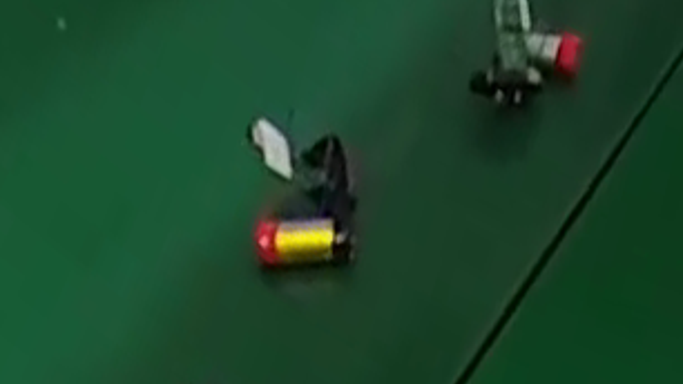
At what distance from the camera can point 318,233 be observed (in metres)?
0.56

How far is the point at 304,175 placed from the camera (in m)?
0.58

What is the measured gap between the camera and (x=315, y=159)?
59.3 cm

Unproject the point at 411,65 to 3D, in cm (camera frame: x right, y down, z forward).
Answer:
(2.9, -5.3, 64.1)

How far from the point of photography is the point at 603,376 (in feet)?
1.60

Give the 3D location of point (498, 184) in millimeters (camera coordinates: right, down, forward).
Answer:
(67, -3, 645)

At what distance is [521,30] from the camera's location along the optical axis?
0.63 metres

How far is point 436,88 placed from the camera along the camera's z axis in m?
0.64

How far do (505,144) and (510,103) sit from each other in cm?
1.7

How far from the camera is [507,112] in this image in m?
0.64

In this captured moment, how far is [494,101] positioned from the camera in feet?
2.10

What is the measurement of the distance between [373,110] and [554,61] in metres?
0.08

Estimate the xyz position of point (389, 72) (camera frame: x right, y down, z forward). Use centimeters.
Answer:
(2.1, -5.0, 65.1)

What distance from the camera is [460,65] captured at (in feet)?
2.06
